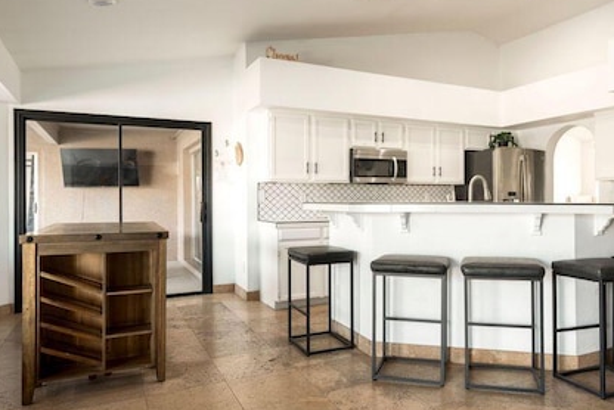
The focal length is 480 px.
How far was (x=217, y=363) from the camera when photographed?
11.5 ft

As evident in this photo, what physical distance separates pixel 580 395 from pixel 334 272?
2.01 metres

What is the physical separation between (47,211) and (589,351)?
17.3ft

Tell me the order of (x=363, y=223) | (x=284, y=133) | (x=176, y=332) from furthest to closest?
(x=284, y=133) > (x=176, y=332) > (x=363, y=223)

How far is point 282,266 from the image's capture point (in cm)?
504

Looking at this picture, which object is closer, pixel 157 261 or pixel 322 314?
pixel 157 261

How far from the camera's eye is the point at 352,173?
5.49 metres

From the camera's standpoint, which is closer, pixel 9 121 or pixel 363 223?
pixel 363 223

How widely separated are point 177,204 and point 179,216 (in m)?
0.14

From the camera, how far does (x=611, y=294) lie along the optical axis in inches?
124

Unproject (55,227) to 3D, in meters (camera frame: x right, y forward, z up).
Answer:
(-1.71, 3.53, -0.16)

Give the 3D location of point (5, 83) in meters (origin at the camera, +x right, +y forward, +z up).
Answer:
(-2.61, 4.53, 1.07)

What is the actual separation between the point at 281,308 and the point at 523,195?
11.0ft

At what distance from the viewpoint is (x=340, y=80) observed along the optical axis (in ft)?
17.4

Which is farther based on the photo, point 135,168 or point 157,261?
point 135,168

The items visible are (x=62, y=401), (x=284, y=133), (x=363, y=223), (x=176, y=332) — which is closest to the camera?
(x=62, y=401)

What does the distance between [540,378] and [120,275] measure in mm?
2794

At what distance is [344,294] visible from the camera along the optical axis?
3924 millimetres

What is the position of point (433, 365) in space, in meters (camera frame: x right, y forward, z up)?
(0.87, 3.25, -1.10)

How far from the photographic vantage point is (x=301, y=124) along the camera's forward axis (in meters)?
5.26

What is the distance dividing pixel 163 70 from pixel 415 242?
387cm

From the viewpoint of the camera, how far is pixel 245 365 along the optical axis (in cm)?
346

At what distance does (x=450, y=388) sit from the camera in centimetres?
286
